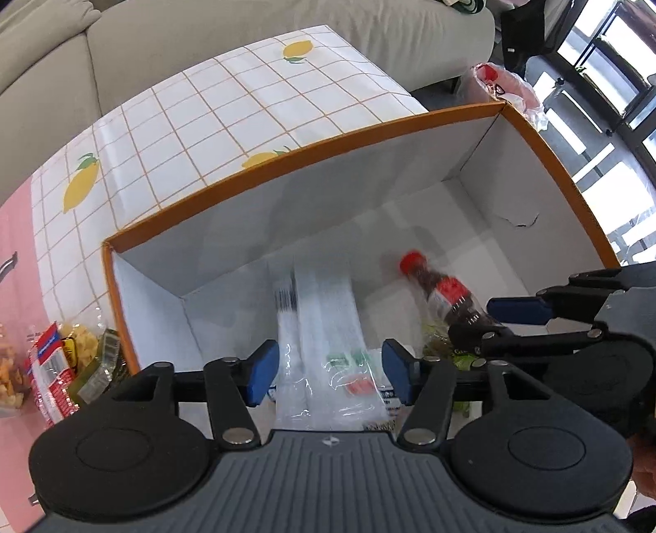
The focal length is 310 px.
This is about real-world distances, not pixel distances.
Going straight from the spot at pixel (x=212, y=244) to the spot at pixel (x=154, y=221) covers 5.3 cm.
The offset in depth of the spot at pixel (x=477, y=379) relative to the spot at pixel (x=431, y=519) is 5.0 cm.
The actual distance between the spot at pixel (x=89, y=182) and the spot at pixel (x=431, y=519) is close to 40.1 cm.
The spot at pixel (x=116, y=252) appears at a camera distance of 13.6 cm.
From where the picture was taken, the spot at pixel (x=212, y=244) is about 18.7 cm away.
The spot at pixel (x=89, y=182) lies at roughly 27.0 cm from the camera.
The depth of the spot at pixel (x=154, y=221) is 13.7 cm.
